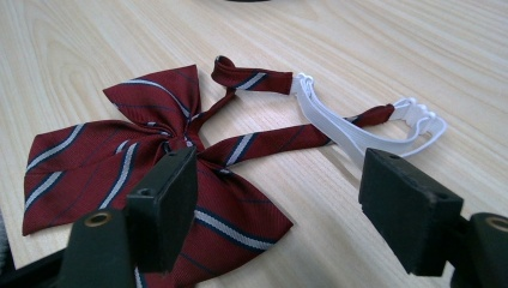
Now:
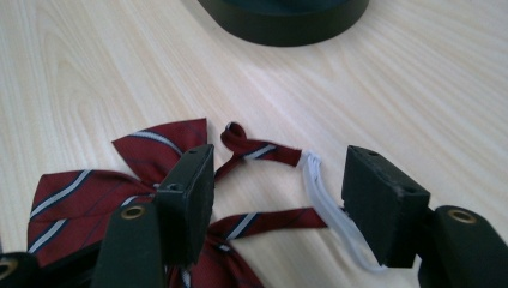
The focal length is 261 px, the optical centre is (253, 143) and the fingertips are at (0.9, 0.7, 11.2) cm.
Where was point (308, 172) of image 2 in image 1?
[302, 91]
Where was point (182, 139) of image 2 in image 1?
[173, 84]
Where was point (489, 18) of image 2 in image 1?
out of view
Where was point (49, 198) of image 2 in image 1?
[45, 153]
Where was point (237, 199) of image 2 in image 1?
[232, 130]
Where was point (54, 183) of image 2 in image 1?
[48, 140]
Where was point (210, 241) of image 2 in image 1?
[209, 166]
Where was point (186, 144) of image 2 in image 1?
[177, 88]
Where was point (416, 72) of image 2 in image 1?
[398, 3]
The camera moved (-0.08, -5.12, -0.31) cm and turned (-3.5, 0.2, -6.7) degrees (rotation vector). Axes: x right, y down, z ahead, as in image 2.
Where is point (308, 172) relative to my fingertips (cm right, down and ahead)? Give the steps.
Match in image 1: (302, 91)
Lens distortion: small
Corrected for the turn = (302, 91) rotated by (3.5, -0.2, 6.7) degrees = (308, 80)
Shift in y = 80 - 172 = -92 px
Pixels from centre = 80 - 143 = -63 px
Depth = (focal length * move down - pixels from centre * move ahead) / shift = (261 * (-5.12) - (-63) * (-0.31)) / (-92) = (-1336.32 - 19.53) / (-92) = -1355.85 / (-92) = 14.7 cm
Right of the camera = (x - centre x) * depth / focal length = (308 - 253) * 14.7 / 261 = 3.1 cm
Down from the camera = (y - centre y) * depth / focal length = (172 - 143) * 14.7 / 261 = 1.6 cm
Offset = (right, down, depth) - fingertips = (3.1, 1.6, 14.7) - (0.9, 0.7, 11.2) = (2.2, 0.9, 3.5) cm
Between the fingers? no
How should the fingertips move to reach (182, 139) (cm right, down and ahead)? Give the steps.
Match in image 1: (173, 84)
Lens distortion: small
Corrected for the turn = (173, 84) rotated by (3.5, -0.2, 6.7) degrees = (179, 58)
Shift in y = 58 - 139 = -81 px
Pixels from centre = 58 - 143 = -85 px
Depth = (focal length * move down - pixels from centre * move ahead) / shift = (261 * (-5.12) - (-85) * (-0.31)) / (-81) = (-1336.32 - 26.35) / (-81) = -1362.67 / (-81) = 16.8 cm
Right of the camera = (x - centre x) * depth / focal length = (182 - 253) * 16.8 / 261 = -4.6 cm
Down from the camera = (y - centre y) * depth / focal length = (139 - 143) * 16.8 / 261 = -0.3 cm
Offset = (right, down, depth) - fingertips = (-4.6, -0.3, 16.8) - (0.9, 0.7, 11.2) = (-5.5, -1.0, 5.6) cm
Between the fingers? no
